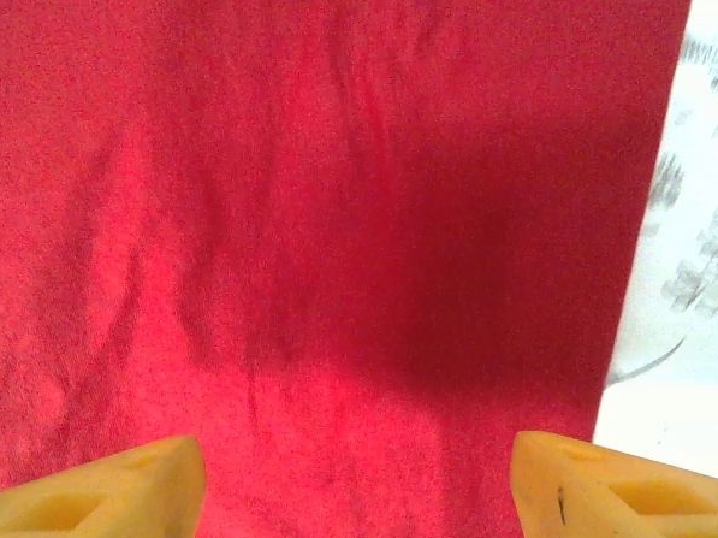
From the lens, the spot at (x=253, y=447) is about 17 centimeters away.
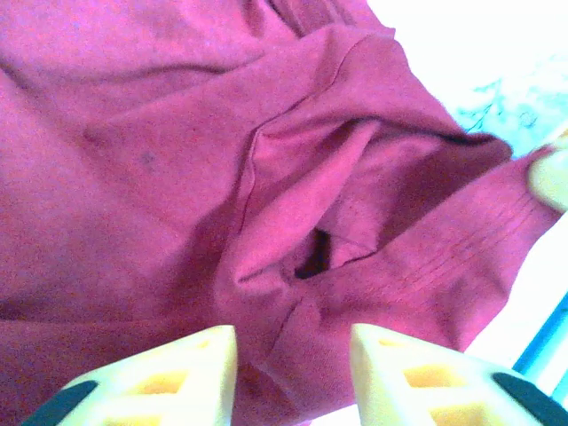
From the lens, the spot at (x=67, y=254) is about 15 centimeters away.
